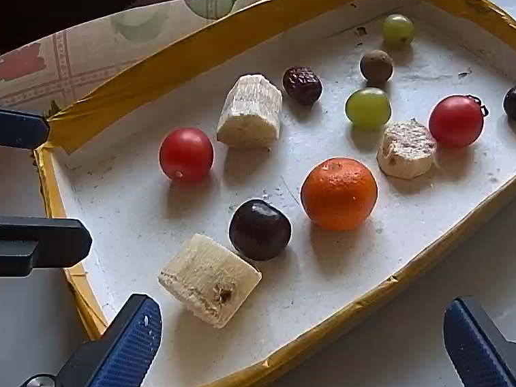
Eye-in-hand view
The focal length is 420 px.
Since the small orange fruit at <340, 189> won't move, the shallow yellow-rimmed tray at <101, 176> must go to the right in the image to meet it.
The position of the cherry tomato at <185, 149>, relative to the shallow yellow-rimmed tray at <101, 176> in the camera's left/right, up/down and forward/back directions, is 6.3 centimetres to the right, 1.4 centimetres up and 2.6 centimetres back.
